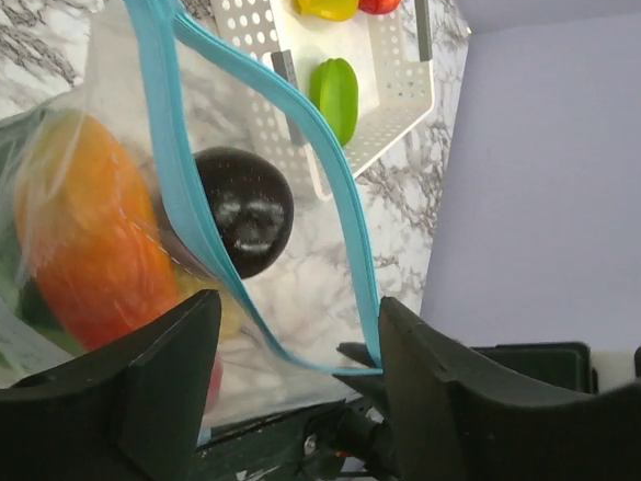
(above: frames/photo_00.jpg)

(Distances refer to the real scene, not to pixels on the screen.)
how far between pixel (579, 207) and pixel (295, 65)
61.1 cm

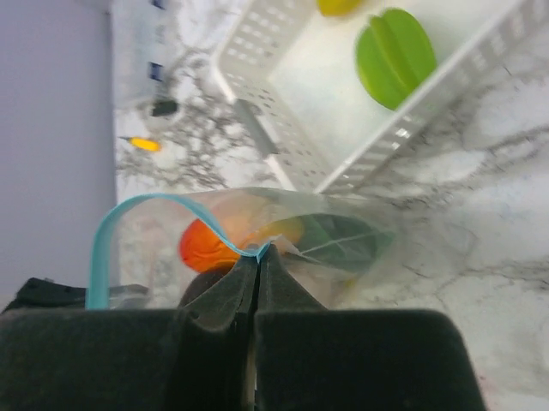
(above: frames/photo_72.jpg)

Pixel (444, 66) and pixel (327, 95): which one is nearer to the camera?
pixel (444, 66)

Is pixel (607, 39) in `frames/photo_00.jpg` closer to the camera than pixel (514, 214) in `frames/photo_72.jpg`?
no

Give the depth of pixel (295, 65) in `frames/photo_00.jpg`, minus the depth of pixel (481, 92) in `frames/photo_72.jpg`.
19.9 cm

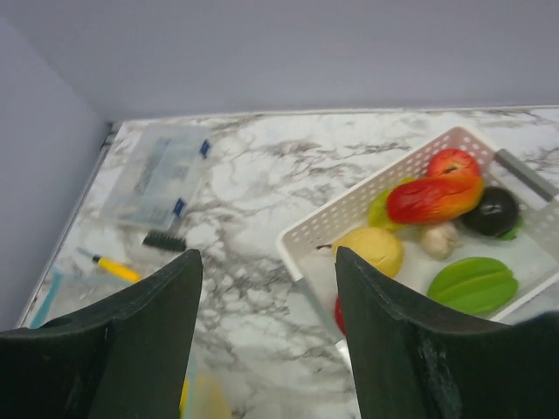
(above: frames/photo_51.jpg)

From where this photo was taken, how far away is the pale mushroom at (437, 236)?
41.6 cm

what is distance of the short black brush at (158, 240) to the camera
55.4 cm

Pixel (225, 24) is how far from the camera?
50.4 cm

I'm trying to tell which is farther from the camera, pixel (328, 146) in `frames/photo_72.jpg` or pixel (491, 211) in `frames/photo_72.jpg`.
pixel (328, 146) in `frames/photo_72.jpg`

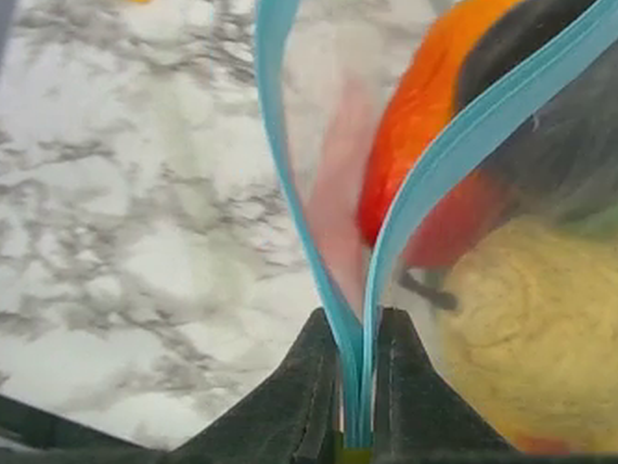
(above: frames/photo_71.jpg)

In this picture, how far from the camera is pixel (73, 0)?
71.8 cm

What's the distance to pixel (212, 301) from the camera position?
56.2 cm

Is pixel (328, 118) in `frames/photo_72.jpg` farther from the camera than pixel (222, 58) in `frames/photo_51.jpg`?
no

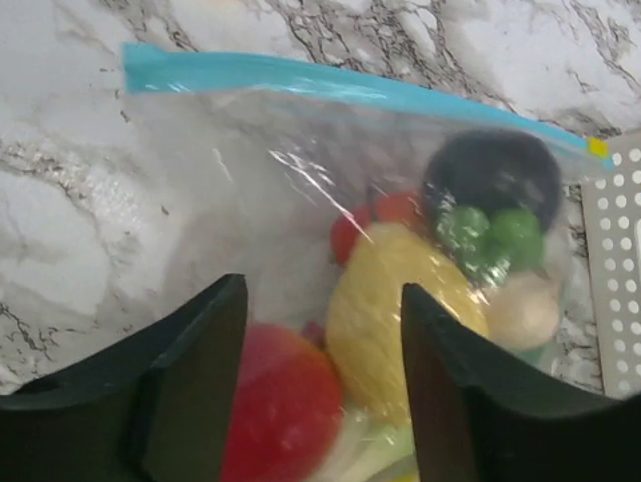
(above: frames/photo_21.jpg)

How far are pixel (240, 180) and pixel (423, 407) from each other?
21.6 cm

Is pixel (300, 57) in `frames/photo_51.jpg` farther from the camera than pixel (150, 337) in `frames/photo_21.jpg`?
yes

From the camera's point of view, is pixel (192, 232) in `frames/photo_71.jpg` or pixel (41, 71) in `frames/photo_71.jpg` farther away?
pixel (41, 71) in `frames/photo_71.jpg`

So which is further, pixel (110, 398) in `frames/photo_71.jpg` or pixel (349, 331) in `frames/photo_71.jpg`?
pixel (110, 398) in `frames/photo_71.jpg`

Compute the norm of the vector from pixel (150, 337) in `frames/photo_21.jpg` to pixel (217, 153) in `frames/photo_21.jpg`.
21.0 cm

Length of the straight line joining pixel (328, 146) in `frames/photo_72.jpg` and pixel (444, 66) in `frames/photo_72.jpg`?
16.4 cm

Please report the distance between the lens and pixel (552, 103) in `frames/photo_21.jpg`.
38.5 cm

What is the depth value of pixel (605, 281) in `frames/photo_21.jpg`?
36.9 cm

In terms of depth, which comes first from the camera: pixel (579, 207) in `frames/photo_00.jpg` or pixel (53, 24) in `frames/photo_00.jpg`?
pixel (53, 24) in `frames/photo_00.jpg`

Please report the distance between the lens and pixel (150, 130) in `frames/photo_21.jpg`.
28.5 cm

